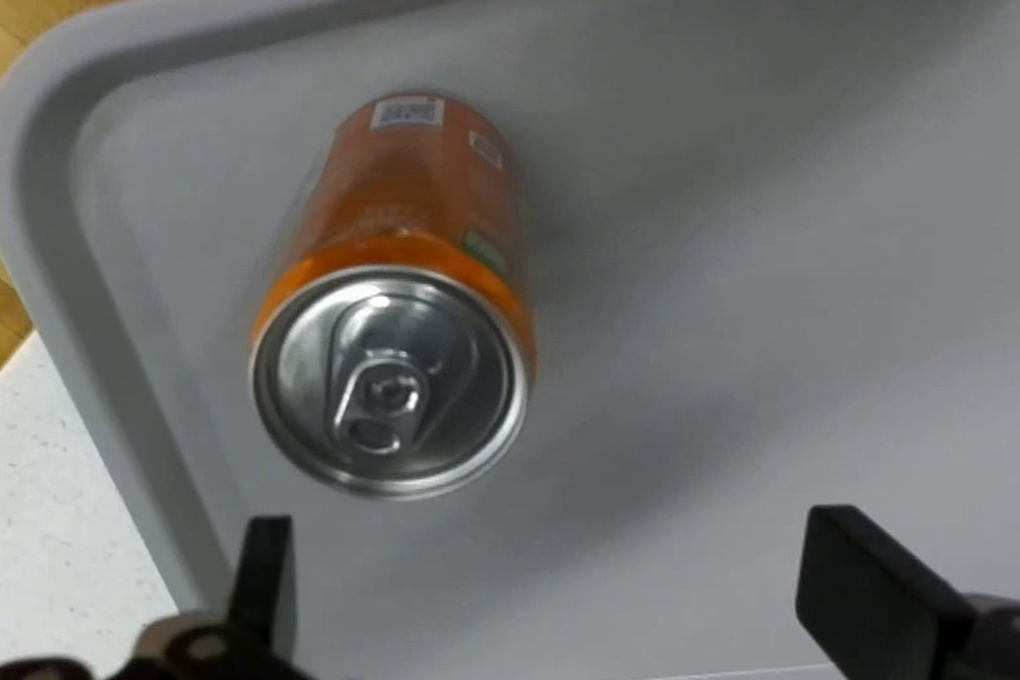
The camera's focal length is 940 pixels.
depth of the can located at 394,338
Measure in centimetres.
17.5 centimetres
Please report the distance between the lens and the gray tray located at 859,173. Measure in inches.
9.9 inches
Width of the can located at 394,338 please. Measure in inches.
1.9 inches
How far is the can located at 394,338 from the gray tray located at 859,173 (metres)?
0.156 metres
